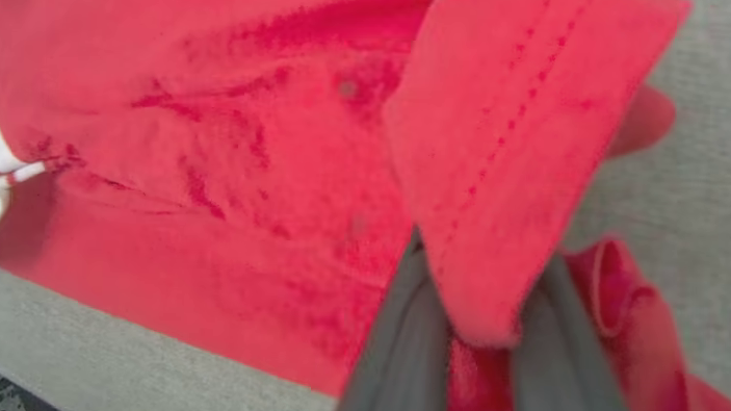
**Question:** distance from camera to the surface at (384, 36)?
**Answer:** 171 millimetres

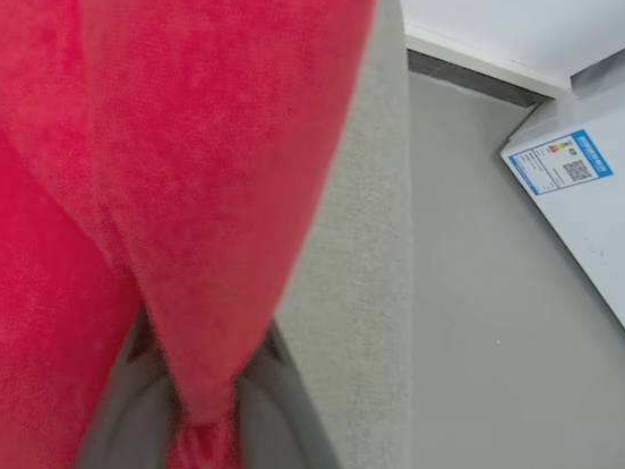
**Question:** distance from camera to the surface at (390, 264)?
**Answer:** 260 millimetres

